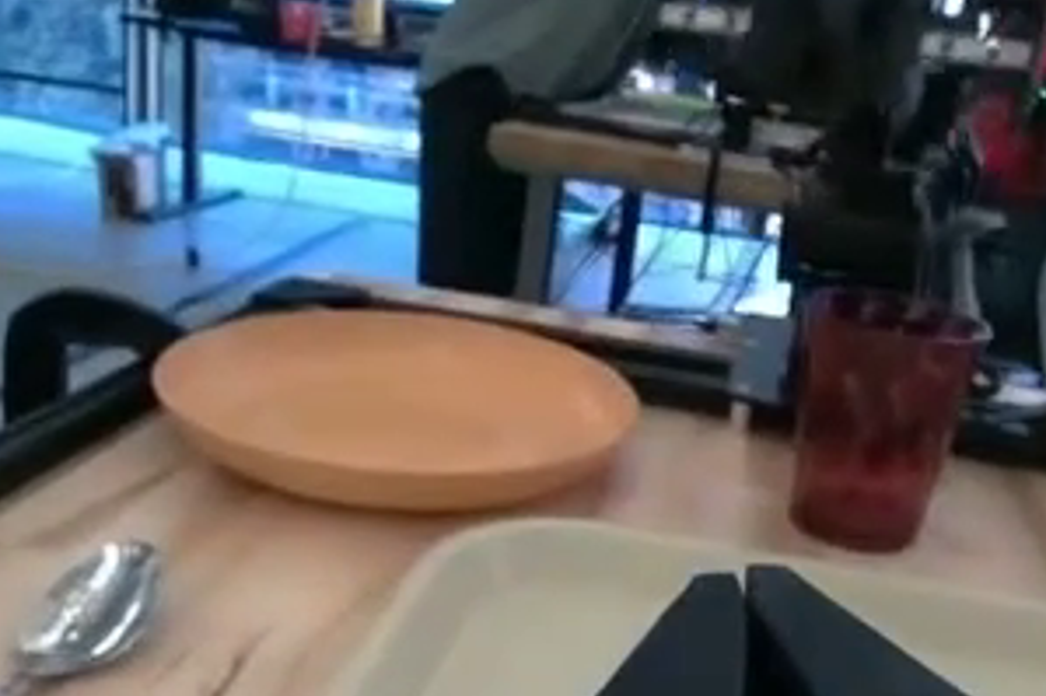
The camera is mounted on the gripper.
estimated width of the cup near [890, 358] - 0.07 m
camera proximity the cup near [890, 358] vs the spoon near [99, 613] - the spoon
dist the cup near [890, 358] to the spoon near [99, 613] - 0.35 m
